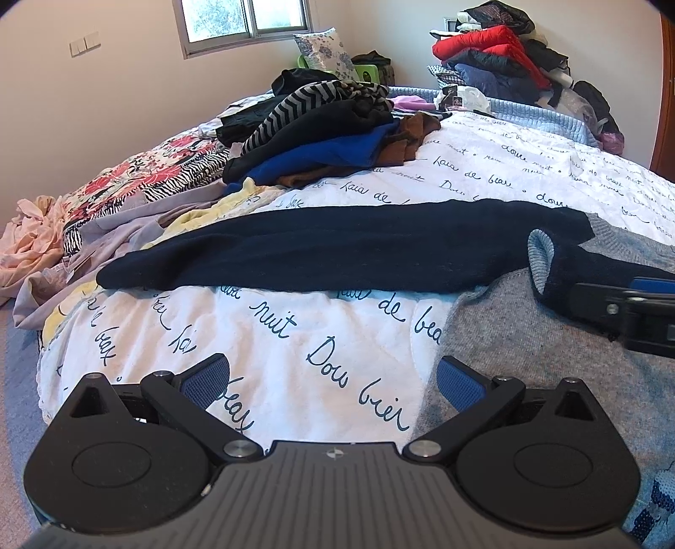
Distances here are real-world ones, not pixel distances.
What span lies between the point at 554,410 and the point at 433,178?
1.178 ft

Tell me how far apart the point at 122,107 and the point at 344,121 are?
1.573 metres

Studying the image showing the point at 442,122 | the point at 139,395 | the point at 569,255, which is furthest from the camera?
the point at 442,122

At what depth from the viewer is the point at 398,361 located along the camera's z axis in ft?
0.640

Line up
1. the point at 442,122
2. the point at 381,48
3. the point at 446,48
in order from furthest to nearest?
the point at 381,48
the point at 446,48
the point at 442,122

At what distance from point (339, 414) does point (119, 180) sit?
3.031 ft

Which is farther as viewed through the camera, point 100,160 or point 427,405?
point 100,160

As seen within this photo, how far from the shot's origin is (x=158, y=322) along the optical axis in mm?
237

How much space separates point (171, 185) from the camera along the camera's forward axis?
603 mm

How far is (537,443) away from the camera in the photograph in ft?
0.173

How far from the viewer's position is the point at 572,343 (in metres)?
0.175

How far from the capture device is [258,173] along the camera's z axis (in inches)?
18.22

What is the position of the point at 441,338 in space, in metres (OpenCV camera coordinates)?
(0.071, 0.036, 0.195)

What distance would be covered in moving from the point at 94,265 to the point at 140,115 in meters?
1.444

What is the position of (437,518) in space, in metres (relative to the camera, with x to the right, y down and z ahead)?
(0.018, 0.040, 0.040)

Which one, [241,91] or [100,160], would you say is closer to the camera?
[100,160]

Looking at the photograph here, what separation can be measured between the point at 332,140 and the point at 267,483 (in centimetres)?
44.1

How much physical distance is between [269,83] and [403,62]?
1205 mm

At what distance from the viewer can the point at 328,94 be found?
41.7 centimetres

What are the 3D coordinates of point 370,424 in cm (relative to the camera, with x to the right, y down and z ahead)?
(2.1, 8.0, 16.4)

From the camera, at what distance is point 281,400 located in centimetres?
18.0

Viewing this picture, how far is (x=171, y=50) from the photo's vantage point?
4.111ft

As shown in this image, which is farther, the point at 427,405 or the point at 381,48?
the point at 381,48
